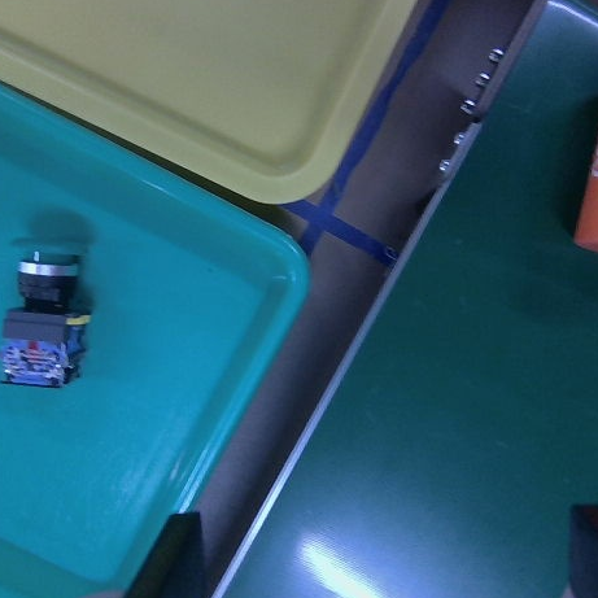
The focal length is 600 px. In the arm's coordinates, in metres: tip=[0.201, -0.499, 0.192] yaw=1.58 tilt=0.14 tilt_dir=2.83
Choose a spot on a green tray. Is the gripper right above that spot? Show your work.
Green tray: pixel (51, 487)
Where the gripper would land: (352, 432)
Gap right in the image ≈ -0.171 m
Gap up in the image ≈ -0.039 m
Image right, in the arm's axes = (cos(yaw), sin(yaw)) = (cos(1.58), sin(1.58)) = (-0.009, 1.000)
Image up, in the arm's axes = (-sin(yaw), cos(yaw)) = (-1.000, -0.009)
Move = gap right × image right + gap up × image up = -0.171 × (-0.009, 1.000) + (-0.039) × (-1.000, -0.009) = (0.041, -0.171) m
Target = tip + move = (0.201, -0.499) + (0.041, -0.171) = (0.242, -0.670) m
Length of the move = √(0.041² + (-0.171)²) = 0.176 m
Lined up (within 0.02 m)? 0.176 ≥ 0.02, so no
